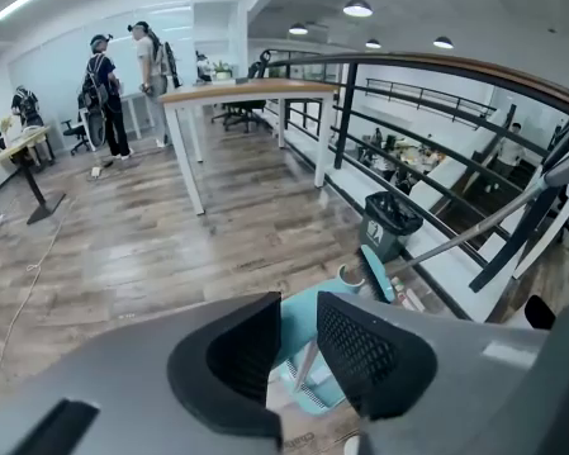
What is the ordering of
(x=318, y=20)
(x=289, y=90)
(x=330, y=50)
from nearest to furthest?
(x=289, y=90) → (x=318, y=20) → (x=330, y=50)

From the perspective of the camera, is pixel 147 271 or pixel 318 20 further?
pixel 318 20

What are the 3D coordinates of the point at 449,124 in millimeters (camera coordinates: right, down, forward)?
(4894, -2905, 3974)

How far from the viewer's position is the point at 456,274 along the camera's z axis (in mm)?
764

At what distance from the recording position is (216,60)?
14.129 feet

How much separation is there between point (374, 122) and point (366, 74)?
7605 mm

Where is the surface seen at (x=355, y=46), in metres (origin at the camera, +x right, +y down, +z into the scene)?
(2.243, -5.874, 4.312)

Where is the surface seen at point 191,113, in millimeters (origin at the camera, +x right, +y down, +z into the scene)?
(-876, -1013, 1491)

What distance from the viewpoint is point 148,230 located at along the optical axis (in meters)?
1.139

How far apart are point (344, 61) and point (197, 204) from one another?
4.627 ft

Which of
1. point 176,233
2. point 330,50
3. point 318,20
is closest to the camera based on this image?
point 176,233

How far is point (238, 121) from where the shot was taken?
2709 mm

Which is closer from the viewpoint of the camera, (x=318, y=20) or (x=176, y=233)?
(x=176, y=233)

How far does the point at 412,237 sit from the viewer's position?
959 mm

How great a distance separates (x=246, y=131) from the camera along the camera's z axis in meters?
2.551

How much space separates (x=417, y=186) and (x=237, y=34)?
4.651m

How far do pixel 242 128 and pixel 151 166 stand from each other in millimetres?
1467

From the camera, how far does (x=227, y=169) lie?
170.5 centimetres

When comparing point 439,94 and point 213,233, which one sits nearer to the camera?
point 213,233

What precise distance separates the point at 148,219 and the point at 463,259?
6.443ft

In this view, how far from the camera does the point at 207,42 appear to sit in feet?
12.455

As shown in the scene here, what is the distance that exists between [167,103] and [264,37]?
5973 millimetres

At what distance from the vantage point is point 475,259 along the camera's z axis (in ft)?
2.088
